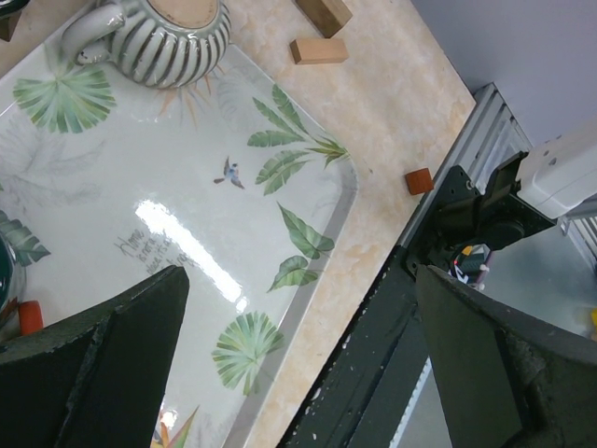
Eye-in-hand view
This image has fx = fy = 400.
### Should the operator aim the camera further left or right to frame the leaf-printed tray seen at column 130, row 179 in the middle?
left

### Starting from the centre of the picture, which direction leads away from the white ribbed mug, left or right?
right

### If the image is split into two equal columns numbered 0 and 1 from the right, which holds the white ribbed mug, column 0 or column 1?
column 1

